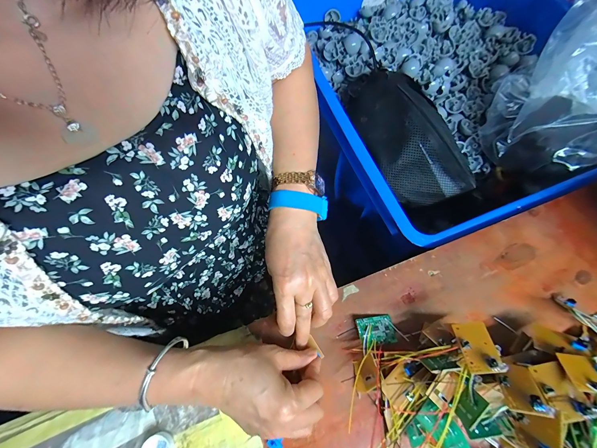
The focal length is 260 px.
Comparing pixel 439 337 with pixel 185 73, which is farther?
pixel 439 337

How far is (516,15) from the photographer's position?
634 millimetres

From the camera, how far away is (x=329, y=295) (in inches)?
11.31

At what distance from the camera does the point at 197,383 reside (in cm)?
22.6

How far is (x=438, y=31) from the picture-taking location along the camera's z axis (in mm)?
611

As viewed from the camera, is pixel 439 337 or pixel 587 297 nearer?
pixel 439 337

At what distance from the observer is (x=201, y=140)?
0.200 metres

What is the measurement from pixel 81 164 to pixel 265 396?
218 mm

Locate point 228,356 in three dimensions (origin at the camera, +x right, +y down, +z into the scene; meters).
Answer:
(-0.062, 0.119, 0.234)

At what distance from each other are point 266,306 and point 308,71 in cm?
33.6

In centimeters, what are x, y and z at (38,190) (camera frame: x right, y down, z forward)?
(-15.0, -1.9, 15.0)

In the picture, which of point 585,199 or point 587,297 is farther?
point 585,199

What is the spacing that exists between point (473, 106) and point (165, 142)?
1.994 ft

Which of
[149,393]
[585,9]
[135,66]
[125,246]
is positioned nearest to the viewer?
[135,66]

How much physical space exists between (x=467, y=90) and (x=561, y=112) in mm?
201

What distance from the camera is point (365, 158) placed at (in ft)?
1.338

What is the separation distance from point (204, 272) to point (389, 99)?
392 mm

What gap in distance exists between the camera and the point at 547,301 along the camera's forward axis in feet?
1.051

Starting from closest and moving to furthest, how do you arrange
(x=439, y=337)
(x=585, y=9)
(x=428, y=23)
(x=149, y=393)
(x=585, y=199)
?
1. (x=149, y=393)
2. (x=439, y=337)
3. (x=585, y=199)
4. (x=585, y=9)
5. (x=428, y=23)

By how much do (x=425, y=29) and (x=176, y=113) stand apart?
692 mm

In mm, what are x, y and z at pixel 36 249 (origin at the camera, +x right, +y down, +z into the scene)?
(-159, 16, 159)

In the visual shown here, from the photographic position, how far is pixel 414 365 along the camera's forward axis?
10.61 inches

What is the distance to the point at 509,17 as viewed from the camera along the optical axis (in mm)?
654
